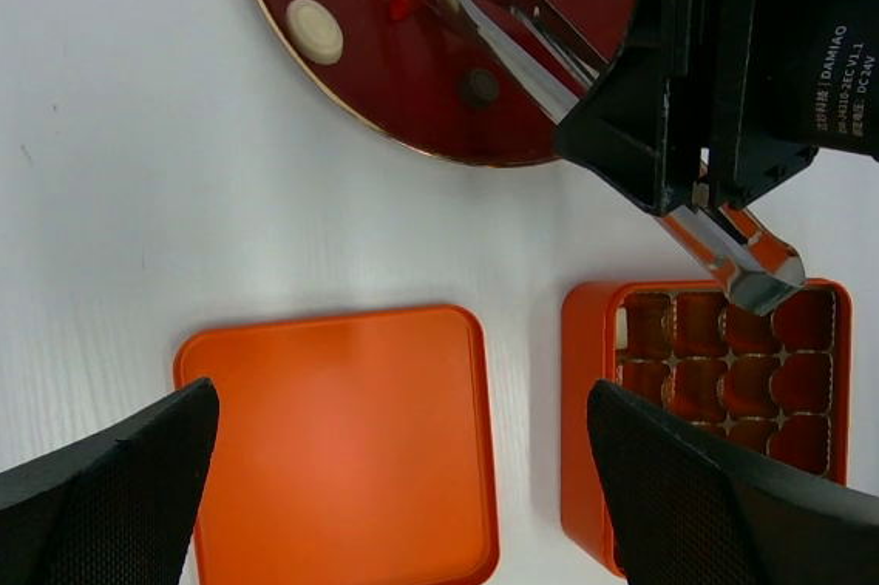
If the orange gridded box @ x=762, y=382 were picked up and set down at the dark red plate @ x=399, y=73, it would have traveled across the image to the left.
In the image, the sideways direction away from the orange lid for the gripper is right.
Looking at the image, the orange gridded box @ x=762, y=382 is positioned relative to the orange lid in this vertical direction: up.
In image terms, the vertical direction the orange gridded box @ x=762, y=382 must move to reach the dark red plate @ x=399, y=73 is up.
